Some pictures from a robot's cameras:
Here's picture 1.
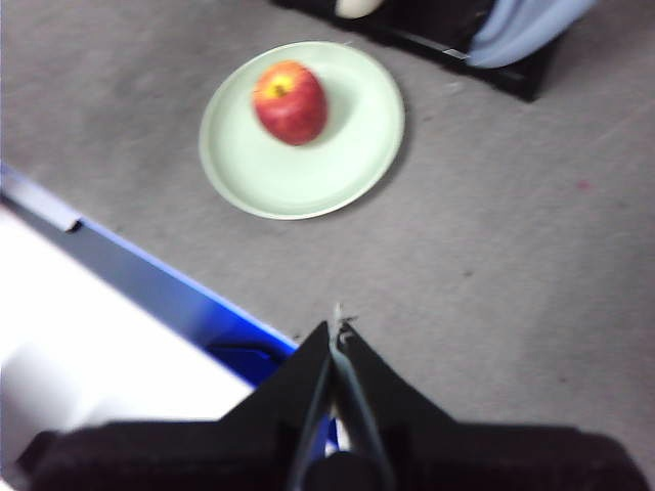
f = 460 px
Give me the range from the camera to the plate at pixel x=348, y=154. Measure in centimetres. 46.0 centimetres
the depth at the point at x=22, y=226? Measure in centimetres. 48.5 centimetres
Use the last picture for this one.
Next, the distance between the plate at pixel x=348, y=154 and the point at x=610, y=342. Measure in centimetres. 28.4 centimetres
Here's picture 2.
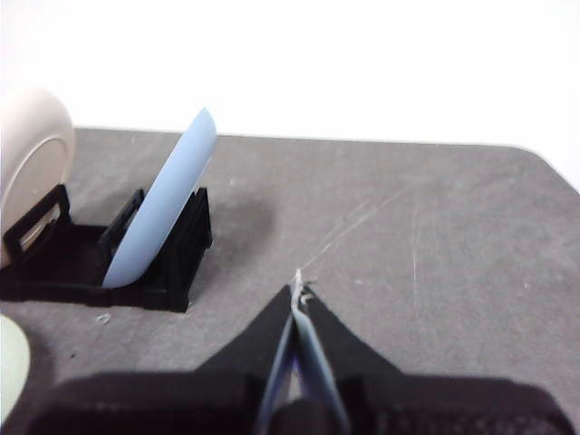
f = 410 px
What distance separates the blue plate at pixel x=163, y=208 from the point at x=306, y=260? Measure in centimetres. 20.8 centimetres
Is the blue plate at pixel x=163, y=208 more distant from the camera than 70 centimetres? no
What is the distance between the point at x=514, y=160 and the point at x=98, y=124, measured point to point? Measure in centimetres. 77.4 centimetres
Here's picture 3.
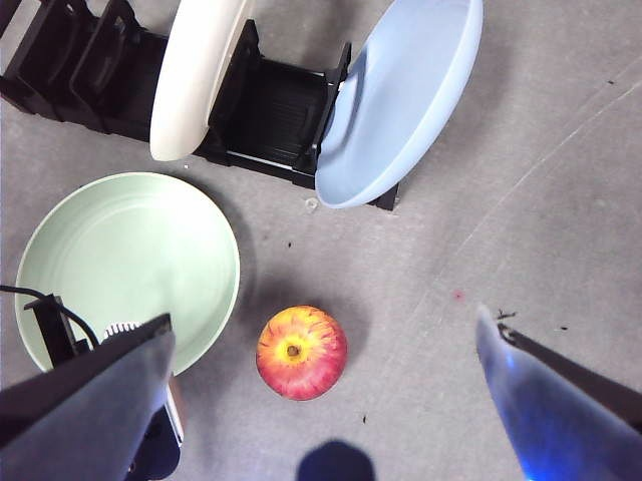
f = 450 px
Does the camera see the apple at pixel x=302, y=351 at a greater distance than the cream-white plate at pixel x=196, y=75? yes
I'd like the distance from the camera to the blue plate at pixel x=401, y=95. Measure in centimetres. 36.8 centimetres
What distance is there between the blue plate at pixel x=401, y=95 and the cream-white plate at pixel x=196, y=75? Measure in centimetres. 16.5 centimetres
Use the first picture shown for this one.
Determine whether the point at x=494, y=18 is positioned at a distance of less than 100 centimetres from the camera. yes
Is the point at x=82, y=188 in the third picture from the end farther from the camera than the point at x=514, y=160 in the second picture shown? no
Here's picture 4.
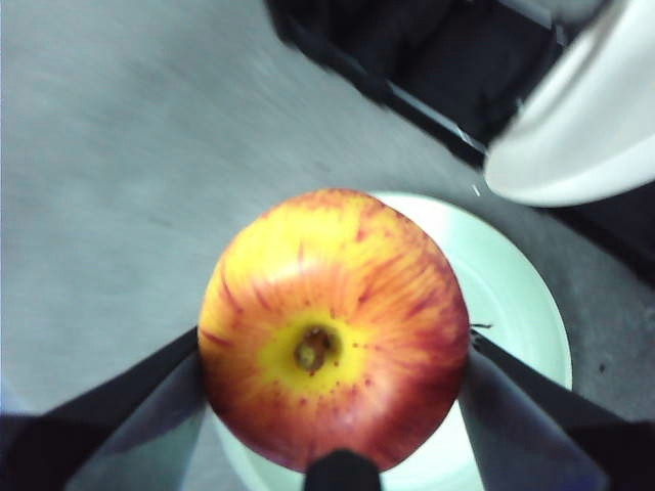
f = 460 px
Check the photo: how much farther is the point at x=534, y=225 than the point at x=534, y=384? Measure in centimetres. 20.3 centimetres
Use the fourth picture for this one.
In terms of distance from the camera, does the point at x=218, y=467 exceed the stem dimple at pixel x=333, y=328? yes
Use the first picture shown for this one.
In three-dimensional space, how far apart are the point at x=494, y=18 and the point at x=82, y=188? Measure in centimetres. 46.3 centimetres
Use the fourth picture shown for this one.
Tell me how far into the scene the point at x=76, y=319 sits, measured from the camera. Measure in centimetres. 32.3 centimetres
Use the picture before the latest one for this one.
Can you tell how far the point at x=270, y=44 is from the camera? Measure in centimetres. 47.5 centimetres
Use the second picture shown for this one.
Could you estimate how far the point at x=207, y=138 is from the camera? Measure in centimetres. 36.0 centimetres
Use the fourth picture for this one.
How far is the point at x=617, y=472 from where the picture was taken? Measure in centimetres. 7.5 centimetres
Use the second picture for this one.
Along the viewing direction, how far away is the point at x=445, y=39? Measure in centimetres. 68.0 centimetres
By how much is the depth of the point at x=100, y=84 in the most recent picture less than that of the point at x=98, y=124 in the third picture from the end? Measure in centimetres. 41.8 centimetres
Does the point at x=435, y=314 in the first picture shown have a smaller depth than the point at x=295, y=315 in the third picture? no
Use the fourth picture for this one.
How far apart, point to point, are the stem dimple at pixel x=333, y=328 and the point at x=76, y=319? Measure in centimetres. 28.6 centimetres
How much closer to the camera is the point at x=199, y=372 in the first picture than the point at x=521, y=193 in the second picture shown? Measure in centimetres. 21.8 centimetres
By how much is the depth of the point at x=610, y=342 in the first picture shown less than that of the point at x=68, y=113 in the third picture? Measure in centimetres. 6.7 centimetres
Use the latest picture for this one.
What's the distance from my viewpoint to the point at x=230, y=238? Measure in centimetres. 32.3 centimetres
